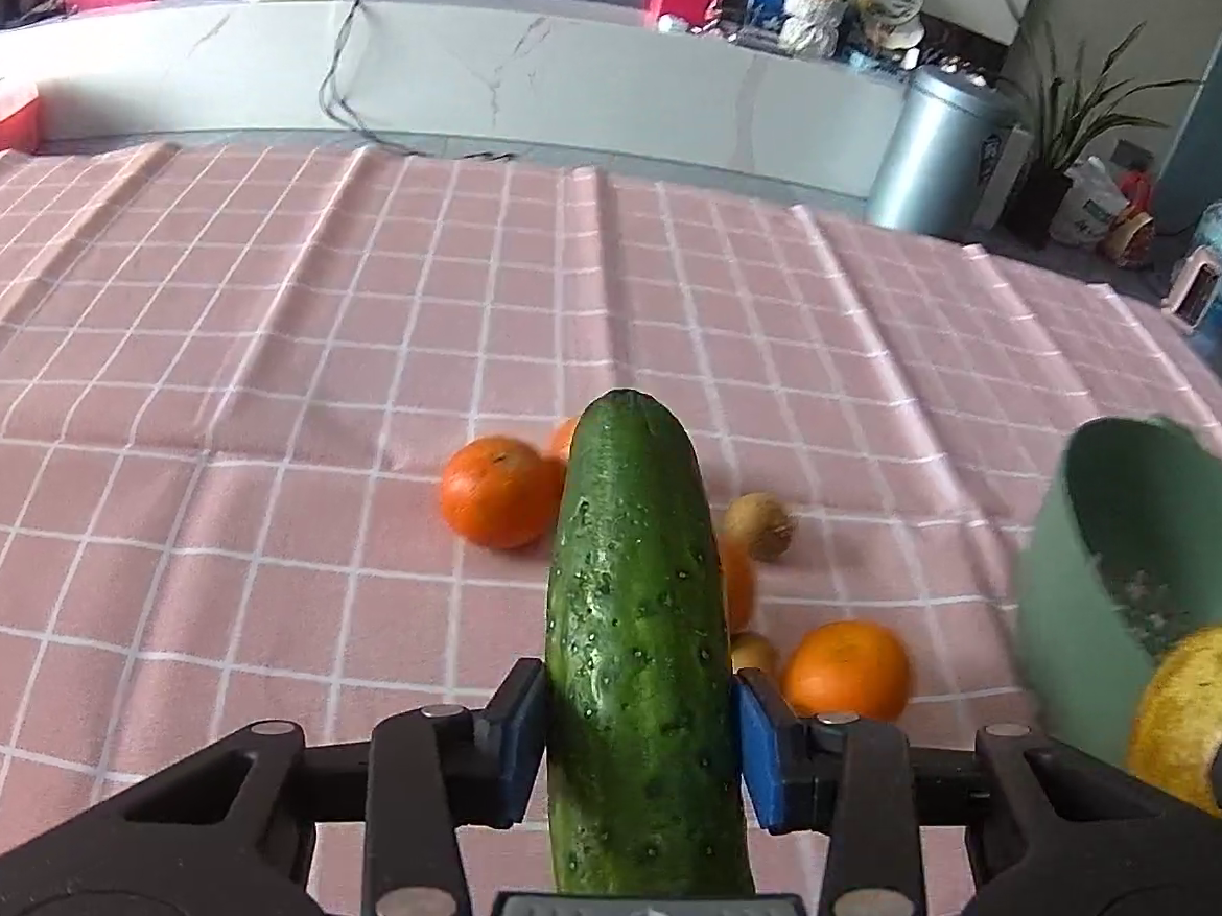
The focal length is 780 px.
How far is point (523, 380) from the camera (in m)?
0.37
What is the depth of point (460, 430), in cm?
33.6
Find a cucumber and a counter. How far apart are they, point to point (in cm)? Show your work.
Cucumber: at (640, 666), depth ~ 13.1 cm
Counter: at (119, 446), depth ~ 28.3 cm
Difference in the image plane ~ 23.4 cm
Depth difference = 28.3 - 13.1 = 15.2 cm
Total distance = sqrt(difference in the image plane**2 + depth difference**2) = sqrt(23.4**2 + 15.2**2) = 27.9 cm
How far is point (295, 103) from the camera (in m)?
1.43
